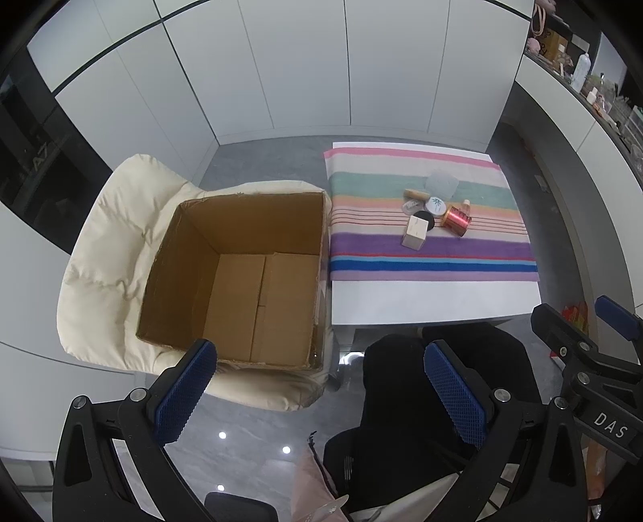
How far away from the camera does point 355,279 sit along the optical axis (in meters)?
0.51

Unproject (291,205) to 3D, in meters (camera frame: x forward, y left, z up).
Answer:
(0.420, 0.051, 0.116)

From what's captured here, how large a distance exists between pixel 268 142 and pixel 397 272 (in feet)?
4.28

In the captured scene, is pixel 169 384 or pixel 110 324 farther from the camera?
pixel 110 324

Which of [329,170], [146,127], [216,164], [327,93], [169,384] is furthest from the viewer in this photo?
[216,164]

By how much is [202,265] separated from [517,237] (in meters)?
0.82

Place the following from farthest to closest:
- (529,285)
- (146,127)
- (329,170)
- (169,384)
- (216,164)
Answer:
(216,164), (146,127), (329,170), (529,285), (169,384)

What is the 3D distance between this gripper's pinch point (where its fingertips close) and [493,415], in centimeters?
9.5

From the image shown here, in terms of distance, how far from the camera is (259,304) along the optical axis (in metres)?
0.55

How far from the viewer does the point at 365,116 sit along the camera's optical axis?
1191 mm

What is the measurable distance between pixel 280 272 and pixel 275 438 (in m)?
0.67

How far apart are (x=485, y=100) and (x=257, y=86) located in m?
1.26

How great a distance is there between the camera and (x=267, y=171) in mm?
1286

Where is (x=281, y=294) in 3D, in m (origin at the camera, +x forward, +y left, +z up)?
(0.553, 0.088, -0.049)

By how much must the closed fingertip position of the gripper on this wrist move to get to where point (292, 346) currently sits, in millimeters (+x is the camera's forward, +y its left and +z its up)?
(374, 57, -122)

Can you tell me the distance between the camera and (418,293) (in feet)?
1.61

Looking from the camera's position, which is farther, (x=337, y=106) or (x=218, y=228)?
(x=337, y=106)

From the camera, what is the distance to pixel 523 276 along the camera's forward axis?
471 mm

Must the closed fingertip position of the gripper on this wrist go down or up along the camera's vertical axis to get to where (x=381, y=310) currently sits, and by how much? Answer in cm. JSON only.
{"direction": "down", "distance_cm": 4.3}

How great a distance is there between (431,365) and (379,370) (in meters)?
0.35

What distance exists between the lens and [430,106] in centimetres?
103.8

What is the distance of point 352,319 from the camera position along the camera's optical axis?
48.4cm

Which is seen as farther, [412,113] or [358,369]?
[412,113]

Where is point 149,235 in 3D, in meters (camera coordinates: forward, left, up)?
(0.512, 0.432, 0.093)

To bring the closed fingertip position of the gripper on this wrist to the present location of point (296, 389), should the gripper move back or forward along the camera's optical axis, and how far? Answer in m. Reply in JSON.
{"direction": "forward", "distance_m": 0.274}

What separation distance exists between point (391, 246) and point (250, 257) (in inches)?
13.36

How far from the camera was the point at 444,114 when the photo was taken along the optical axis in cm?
105.9
